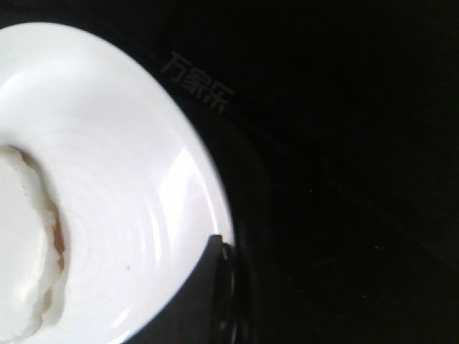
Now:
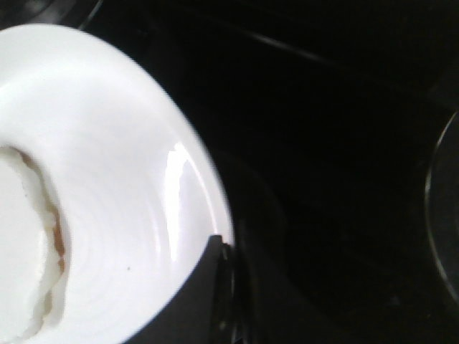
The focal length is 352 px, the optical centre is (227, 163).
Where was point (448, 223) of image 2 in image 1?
out of view
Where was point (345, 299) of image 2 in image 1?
[368, 211]
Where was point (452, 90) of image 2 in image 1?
out of view
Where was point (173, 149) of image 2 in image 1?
moved
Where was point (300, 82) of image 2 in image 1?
out of view
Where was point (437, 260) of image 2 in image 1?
out of view
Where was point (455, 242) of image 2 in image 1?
out of view
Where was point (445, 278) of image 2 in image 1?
out of view
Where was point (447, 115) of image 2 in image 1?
out of view
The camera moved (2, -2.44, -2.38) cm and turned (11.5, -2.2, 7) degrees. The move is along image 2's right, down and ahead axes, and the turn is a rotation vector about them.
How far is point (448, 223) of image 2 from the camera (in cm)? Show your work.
Match in image 1: out of view, so can't triangulate
Depth by eye ≈ 18.7 cm
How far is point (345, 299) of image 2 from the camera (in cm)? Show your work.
Match in image 1: (368, 211)
Lens distortion: small
With the camera's turn undone = (368, 211) rotated by (-11.5, 2.2, -7) degrees = (400, 267)
Disparity in x = 400 − 345 = 55 px
Pixels from centre = 400 − 227 = 173 px
Depth = (focal length × move right − pixels from centre × move ahead) ÷ disparity = (352 × 2 − 173 × (-2.38)) ÷ 55 = (704 − (-411.74)) ÷ 55 = 1115.74 ÷ 55 = 20.3 cm
